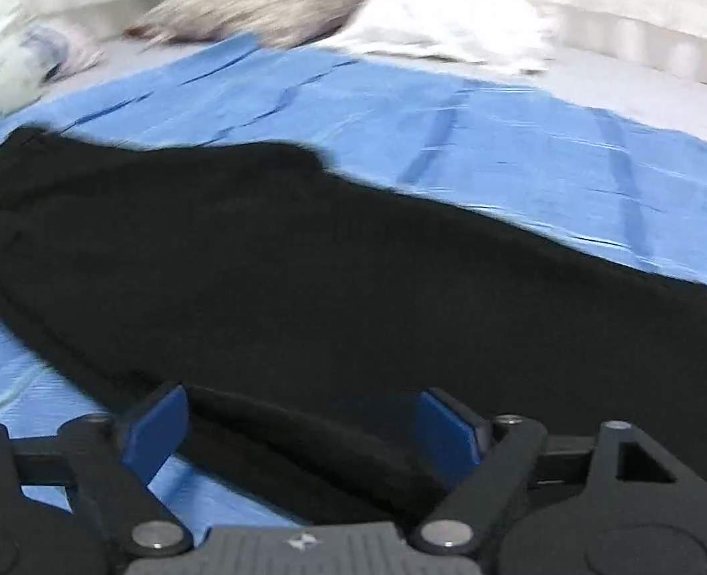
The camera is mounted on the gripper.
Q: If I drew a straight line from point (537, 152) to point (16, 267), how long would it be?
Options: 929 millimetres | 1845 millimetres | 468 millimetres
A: 468 millimetres
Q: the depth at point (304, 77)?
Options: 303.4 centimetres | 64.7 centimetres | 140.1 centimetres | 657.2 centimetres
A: 64.7 centimetres
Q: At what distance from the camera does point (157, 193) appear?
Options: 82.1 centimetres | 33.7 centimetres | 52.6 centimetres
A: 33.7 centimetres
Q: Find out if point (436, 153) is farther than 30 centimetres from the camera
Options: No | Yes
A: Yes
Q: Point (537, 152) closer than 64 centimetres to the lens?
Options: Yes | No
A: Yes
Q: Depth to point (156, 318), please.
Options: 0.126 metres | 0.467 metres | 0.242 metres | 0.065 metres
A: 0.242 metres
